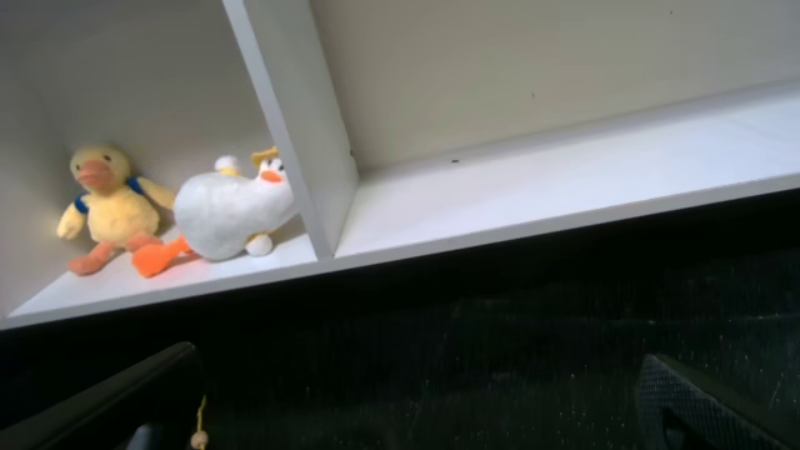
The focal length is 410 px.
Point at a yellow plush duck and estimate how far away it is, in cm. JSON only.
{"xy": [115, 206], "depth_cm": 41.9}
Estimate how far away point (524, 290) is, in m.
0.369
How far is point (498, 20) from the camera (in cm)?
42.7
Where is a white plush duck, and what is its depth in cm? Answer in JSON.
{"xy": [231, 208], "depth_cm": 33.3}
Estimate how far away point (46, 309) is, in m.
0.360
